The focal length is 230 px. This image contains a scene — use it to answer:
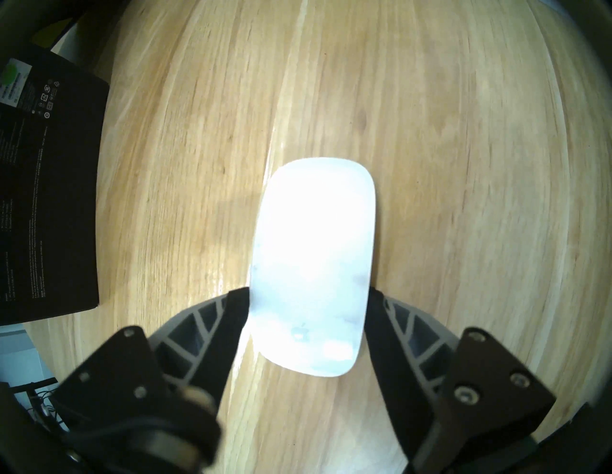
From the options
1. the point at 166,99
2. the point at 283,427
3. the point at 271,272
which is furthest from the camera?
the point at 166,99

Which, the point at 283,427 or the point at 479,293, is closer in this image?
the point at 479,293

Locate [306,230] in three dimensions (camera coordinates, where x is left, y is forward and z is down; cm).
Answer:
(-0.1, 10.0, 0.0)

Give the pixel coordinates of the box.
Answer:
(50,181)

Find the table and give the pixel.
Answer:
(464,165)

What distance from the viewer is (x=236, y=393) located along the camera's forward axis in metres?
0.13

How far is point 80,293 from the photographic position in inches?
5.98

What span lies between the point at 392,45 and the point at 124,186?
20.9cm

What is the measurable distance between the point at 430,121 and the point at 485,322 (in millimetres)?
105

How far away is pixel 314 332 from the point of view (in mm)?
101

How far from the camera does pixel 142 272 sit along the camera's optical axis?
155mm

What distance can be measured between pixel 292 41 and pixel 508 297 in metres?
0.19

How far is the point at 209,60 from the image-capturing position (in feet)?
0.49

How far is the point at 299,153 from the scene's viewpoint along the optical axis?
0.422 ft

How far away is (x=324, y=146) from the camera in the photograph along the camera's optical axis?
0.12 m

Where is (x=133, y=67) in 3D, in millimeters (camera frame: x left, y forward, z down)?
(153, 173, -148)

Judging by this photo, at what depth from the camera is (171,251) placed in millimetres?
149

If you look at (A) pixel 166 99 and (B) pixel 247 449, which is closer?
(B) pixel 247 449

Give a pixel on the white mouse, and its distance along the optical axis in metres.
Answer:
(315, 265), 0.099 metres

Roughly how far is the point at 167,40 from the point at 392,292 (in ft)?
0.84
